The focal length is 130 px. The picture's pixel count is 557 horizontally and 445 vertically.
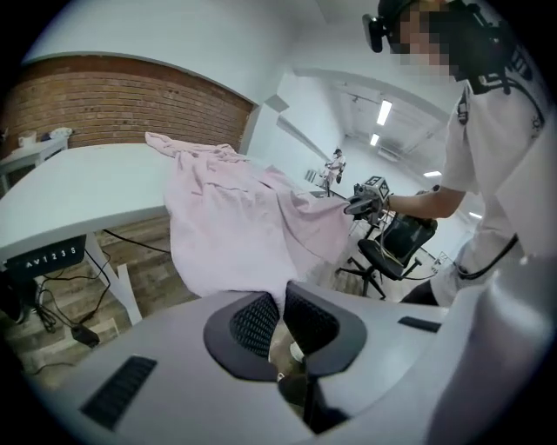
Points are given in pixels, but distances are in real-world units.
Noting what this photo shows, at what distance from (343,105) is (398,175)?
3.801 m

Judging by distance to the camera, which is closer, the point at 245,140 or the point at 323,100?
the point at 245,140

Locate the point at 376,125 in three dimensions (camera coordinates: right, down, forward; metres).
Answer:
(3.457, -3.282, 3.429)

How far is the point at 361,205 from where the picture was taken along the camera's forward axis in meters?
0.383

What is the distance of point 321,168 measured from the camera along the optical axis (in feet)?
18.370

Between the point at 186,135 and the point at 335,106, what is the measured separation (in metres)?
4.345

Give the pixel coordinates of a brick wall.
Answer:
(114, 104)

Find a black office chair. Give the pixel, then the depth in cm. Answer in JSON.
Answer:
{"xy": [396, 247], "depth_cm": 118.2}

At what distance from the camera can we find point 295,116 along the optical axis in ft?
7.461

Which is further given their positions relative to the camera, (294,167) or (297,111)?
(294,167)

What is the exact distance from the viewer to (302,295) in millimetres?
84

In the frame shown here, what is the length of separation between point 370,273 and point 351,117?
5.273m

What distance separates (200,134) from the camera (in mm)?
1285

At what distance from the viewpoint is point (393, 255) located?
1.184 metres

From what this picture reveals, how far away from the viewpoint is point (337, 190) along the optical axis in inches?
241.17

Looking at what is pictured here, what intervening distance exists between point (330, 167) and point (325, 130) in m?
1.245

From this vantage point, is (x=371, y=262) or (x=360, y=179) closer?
(x=371, y=262)

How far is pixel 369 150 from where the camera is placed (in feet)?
16.115

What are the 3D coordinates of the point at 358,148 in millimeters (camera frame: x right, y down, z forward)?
(3707, -3270, 5169)
